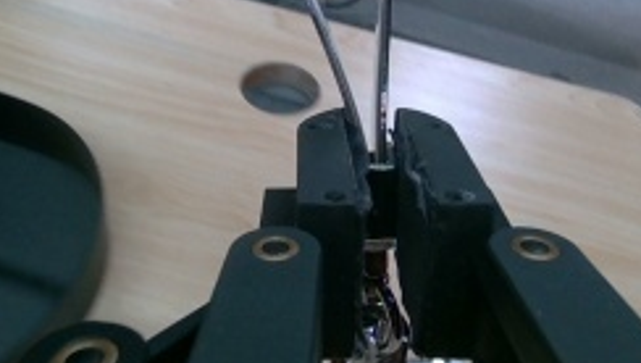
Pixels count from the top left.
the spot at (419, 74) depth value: 38.0 cm
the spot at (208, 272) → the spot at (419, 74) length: 20.1 cm
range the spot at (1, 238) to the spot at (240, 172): 11.3 cm
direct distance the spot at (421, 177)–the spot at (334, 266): 1.9 cm
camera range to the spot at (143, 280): 25.3 cm
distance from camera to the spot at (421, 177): 8.6 cm
